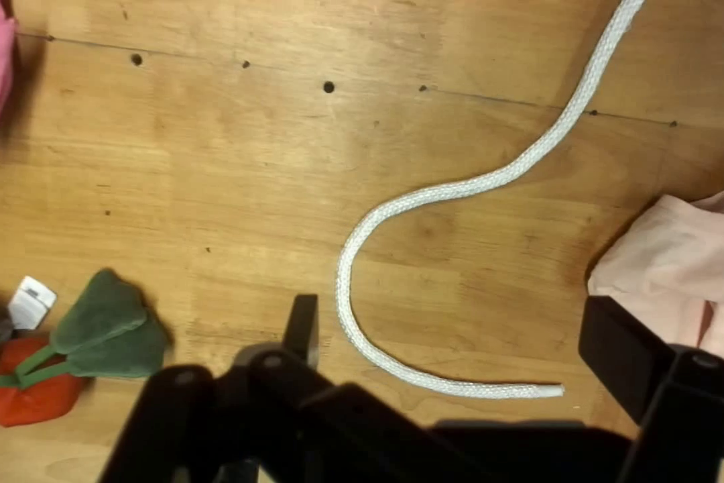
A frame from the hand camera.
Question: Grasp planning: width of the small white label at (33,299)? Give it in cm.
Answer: roughly 3.3 centimeters

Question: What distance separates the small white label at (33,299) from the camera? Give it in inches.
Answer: roughly 17.9 inches

